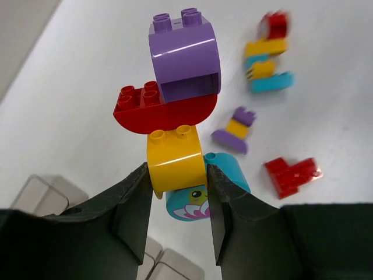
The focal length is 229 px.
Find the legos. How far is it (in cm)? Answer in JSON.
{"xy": [175, 157], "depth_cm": 13.1}
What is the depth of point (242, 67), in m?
0.401
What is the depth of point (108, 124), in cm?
41.2
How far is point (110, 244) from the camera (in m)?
0.066
